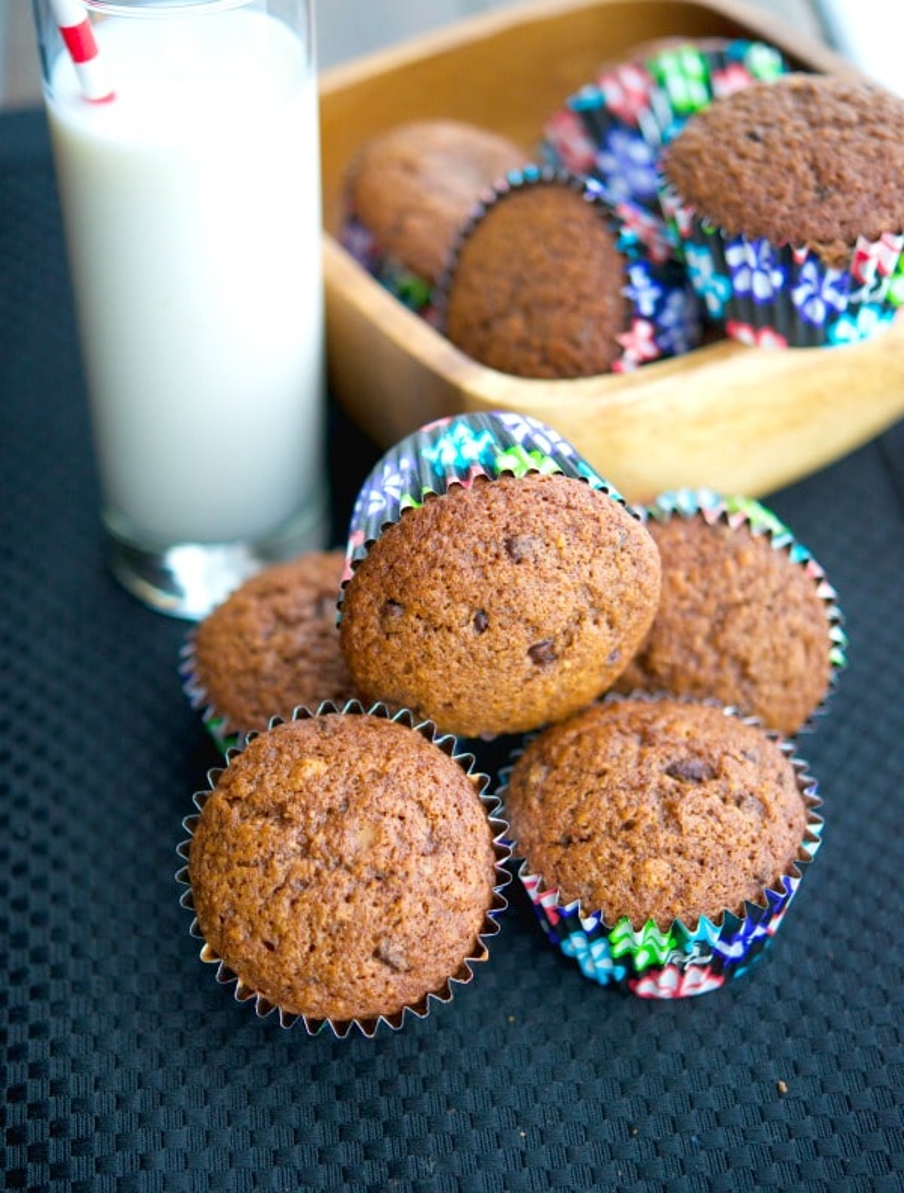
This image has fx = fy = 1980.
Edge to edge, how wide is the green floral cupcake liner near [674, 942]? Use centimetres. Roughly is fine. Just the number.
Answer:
7
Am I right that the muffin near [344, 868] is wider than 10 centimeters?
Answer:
No
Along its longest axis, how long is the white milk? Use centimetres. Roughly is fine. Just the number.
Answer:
13
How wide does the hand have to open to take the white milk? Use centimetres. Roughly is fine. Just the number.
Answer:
6
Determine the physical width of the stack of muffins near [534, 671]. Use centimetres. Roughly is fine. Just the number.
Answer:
15
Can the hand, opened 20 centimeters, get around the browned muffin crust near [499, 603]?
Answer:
Yes
